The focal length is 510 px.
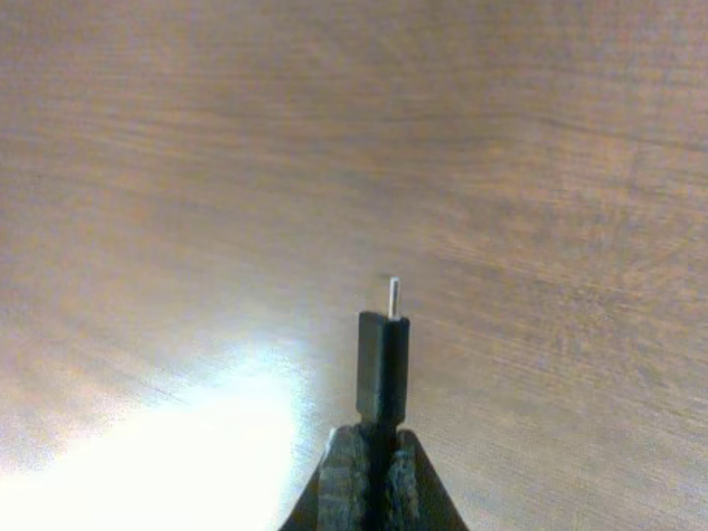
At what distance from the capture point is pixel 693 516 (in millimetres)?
150

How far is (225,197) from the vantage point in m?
0.276

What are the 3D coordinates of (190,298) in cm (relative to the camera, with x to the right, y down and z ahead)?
(-9.6, 2.0, 30.4)

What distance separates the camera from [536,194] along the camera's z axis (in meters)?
0.173

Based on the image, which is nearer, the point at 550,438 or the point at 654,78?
the point at 654,78

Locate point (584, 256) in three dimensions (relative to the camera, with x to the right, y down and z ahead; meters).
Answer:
(0.077, -0.003, 0.164)

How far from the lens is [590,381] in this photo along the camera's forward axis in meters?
0.166

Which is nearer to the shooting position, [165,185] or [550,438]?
[550,438]

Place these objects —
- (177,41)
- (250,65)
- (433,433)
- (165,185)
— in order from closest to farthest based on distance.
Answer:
(433,433)
(250,65)
(177,41)
(165,185)

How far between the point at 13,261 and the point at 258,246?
32.4 centimetres

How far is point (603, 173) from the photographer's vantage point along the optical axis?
0.520ft

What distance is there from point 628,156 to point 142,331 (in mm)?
303

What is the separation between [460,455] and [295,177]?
144mm

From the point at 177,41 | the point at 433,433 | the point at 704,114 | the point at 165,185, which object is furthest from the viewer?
the point at 165,185

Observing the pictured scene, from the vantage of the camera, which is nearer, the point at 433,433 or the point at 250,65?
the point at 433,433

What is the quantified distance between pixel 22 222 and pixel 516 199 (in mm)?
432

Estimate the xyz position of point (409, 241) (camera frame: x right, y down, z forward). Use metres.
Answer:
(0.023, -0.010, 0.206)

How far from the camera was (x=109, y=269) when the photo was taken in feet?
1.178

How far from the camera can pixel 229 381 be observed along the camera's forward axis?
0.944 feet

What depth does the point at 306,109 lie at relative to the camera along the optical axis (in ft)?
0.770

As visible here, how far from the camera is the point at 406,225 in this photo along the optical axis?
207 mm

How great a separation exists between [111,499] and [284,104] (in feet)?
1.087

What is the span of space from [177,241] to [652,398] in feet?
0.845
